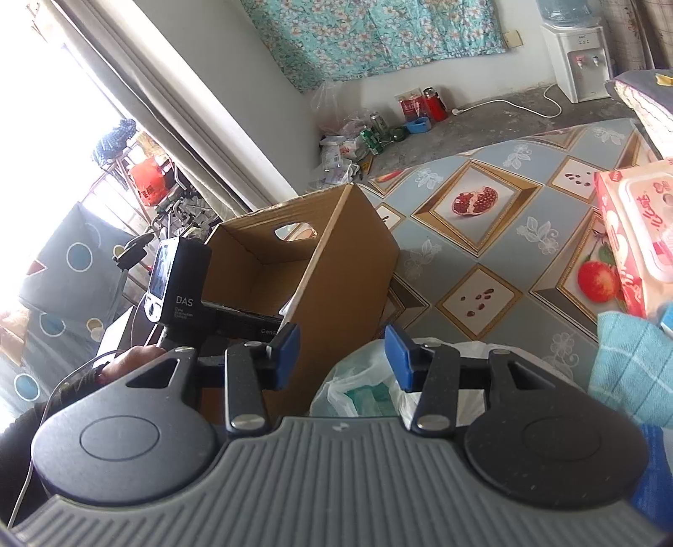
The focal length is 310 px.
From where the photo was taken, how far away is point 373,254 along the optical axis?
14.44 inches

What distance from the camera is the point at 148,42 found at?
106.8 centimetres

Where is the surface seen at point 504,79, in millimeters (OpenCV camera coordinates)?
(875, -951, 1321)

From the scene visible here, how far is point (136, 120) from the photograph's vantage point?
4.272 ft

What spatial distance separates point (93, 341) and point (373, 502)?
2.586 metres

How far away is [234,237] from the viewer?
1.774 feet

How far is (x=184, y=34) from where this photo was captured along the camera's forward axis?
1.135m

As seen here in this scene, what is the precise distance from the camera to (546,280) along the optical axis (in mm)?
270

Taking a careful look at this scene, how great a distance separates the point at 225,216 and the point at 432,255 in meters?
1.692

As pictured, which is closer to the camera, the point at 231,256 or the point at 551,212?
the point at 551,212

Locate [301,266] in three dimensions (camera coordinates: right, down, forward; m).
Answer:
(-0.064, 0.014, 0.522)

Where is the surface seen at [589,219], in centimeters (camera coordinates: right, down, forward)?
(28.2, -4.4, 27.2)

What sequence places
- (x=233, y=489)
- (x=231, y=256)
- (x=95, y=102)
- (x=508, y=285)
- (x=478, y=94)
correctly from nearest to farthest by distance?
1. (x=233, y=489)
2. (x=508, y=285)
3. (x=231, y=256)
4. (x=478, y=94)
5. (x=95, y=102)

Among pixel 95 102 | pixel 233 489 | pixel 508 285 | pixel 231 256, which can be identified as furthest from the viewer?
pixel 95 102

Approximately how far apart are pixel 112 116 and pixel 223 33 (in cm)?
166.4

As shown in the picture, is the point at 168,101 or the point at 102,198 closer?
the point at 168,101

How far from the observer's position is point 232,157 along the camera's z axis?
158.6cm

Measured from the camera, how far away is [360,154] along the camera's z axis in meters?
1.696

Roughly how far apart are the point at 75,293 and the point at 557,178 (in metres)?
2.629

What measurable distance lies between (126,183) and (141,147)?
15.64 inches

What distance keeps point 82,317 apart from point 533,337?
256.7cm

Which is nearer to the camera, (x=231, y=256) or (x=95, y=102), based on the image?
(x=231, y=256)

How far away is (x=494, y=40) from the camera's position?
1152mm
